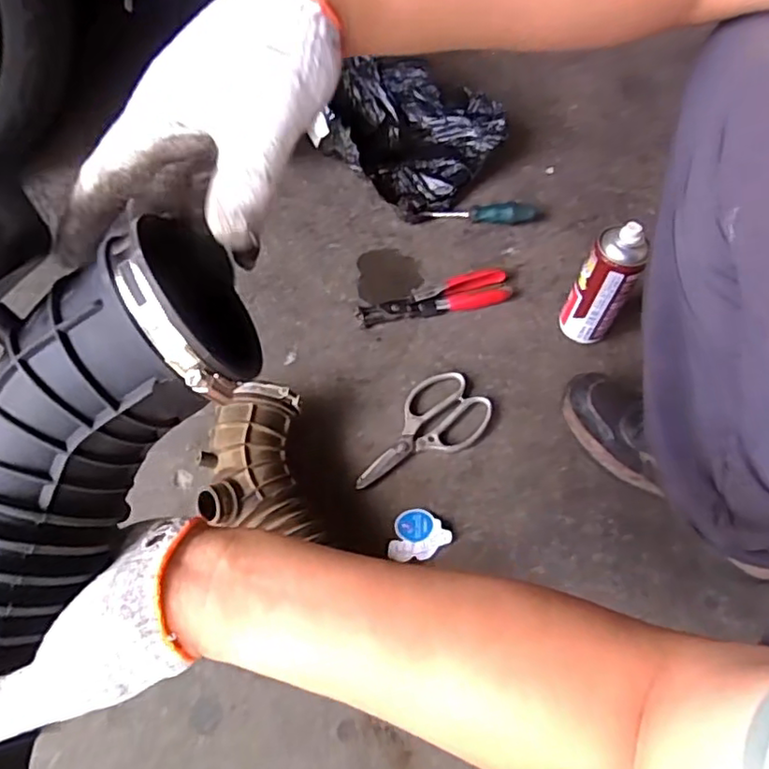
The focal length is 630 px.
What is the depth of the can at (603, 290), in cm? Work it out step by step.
Opposite edges: (638, 221), (572, 341)
Physical span across the view ≈ 16.4 cm
Span in pixels = √((638 − 572)² + (341 − 221)²) = 137 px
Distance = focal length × physical span ÷ span in pixels = 630 × 16.4 ÷ 137 = 75.4 cm
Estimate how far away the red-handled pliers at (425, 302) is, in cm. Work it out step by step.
Opposite edges: (356, 316), (507, 283)
Physical span across the view ≈ 20.7 cm
Span in pixels = √((507 − 356)² + (316 − 283)²) = 155 px
Distance = focal length × physical span ÷ span in pixels = 630 × 20.7 ÷ 155 = 84.1 cm
